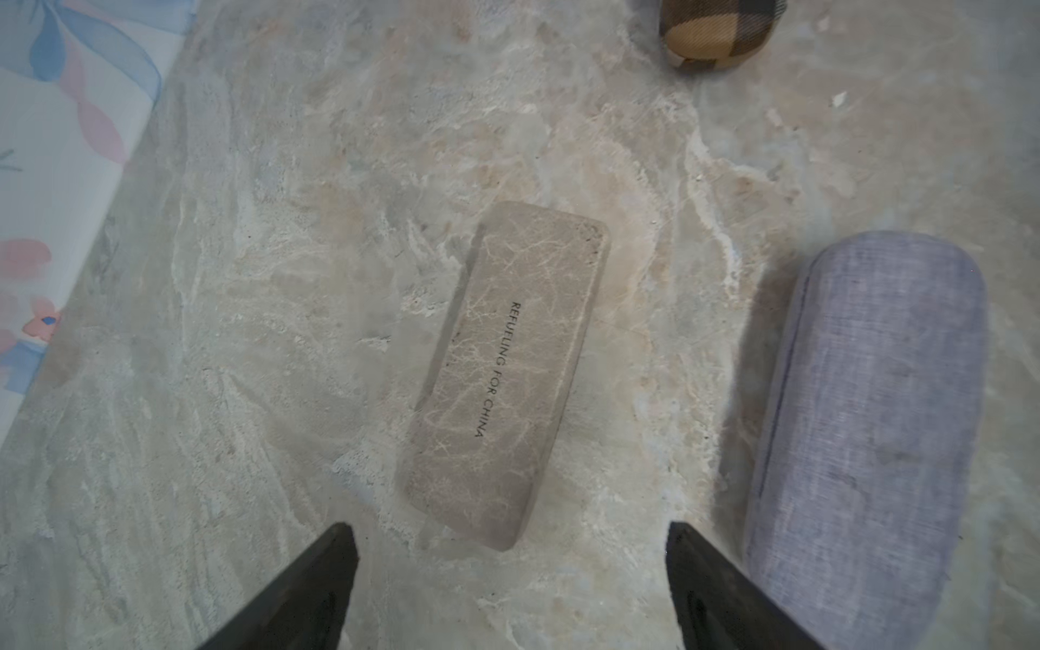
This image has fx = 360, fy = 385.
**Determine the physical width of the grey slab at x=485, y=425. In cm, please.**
The physical width of the grey slab at x=485, y=425 comes out to 6.7 cm.

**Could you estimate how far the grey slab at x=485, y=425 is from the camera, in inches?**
The distance from the camera to the grey slab at x=485, y=425 is 7.2 in.

